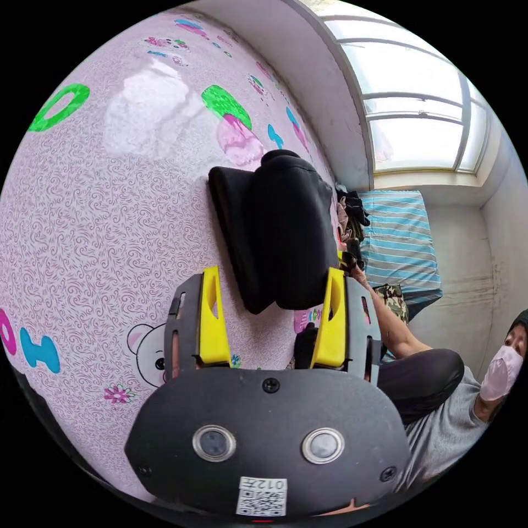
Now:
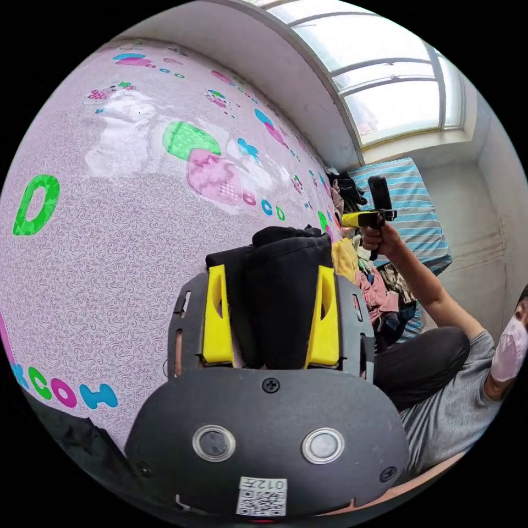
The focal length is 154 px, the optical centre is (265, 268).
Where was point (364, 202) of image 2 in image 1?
[367, 224]
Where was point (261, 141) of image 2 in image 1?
[287, 135]
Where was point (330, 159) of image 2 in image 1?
[342, 176]
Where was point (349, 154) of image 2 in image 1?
[361, 176]
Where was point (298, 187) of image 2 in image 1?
hidden
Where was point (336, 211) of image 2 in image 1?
[339, 226]
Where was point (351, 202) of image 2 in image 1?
[355, 221]
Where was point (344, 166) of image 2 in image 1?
[353, 186]
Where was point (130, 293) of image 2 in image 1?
[116, 220]
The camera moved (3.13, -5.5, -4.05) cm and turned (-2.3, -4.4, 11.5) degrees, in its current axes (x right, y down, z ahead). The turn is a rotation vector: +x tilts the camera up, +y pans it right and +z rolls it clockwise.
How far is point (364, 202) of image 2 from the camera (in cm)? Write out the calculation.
In image 1: (367, 224)
Lens distortion: too large to triangulate
Depth ≈ 127.6 cm
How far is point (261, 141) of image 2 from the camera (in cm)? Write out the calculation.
In image 1: (287, 135)
Lens distortion: too large to triangulate
Depth ≈ 51.3 cm
